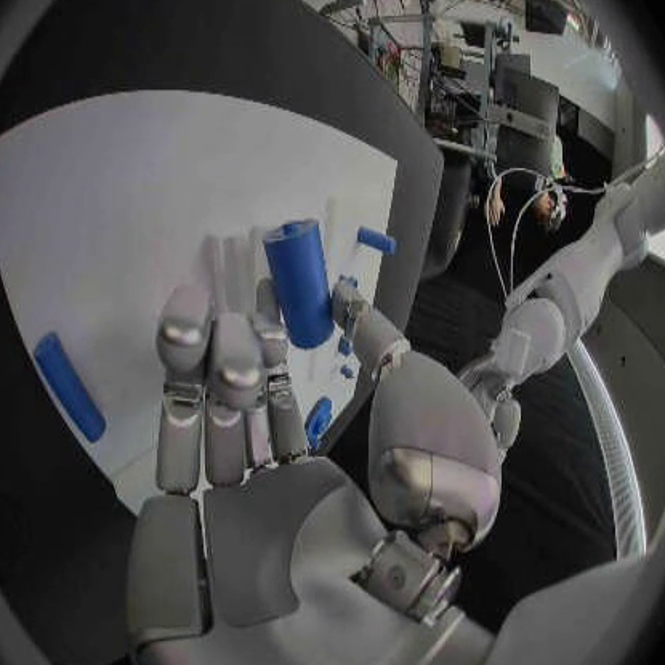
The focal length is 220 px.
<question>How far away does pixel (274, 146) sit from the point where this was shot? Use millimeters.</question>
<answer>111 mm.</answer>
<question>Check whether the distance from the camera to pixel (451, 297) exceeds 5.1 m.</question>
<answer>No.</answer>
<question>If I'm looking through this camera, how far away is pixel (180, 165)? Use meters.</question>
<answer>0.074 m.</answer>
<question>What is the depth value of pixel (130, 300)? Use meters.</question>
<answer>0.075 m.</answer>
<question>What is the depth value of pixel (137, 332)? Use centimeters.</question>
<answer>8.2 cm.</answer>
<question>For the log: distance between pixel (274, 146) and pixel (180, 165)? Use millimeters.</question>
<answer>60 mm.</answer>
